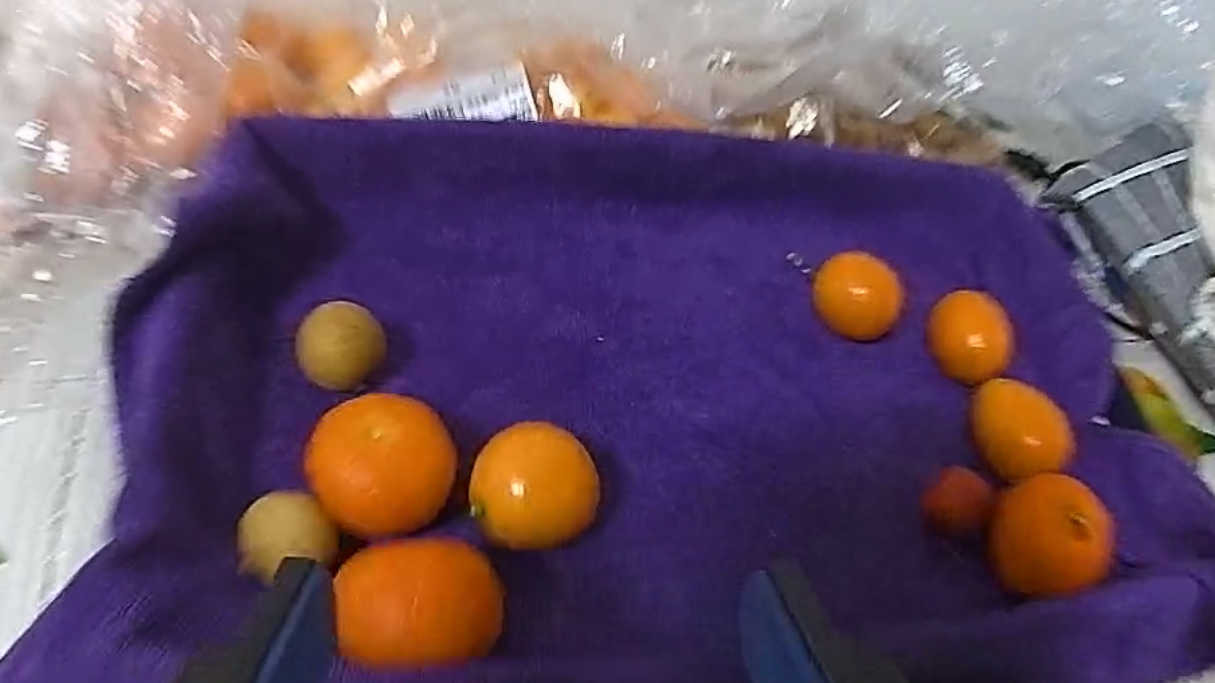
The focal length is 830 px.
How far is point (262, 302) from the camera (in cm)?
26.3
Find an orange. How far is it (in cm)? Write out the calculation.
Position in the image: (377, 452)
Edges: (307, 479), (454, 450)
Apparent size = sqrt((454 - 307)^2 + (479 - 450)^2) = 150 px
Physical size ≈ 4.0 cm
Distance from the camera = focal length * physical size / apparent size = 830 * 4.0 / 150 = 22.1 cm
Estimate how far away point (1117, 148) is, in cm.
34.7
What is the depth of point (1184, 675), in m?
0.211
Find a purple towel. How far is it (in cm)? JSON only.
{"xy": [608, 283], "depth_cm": 29.7}
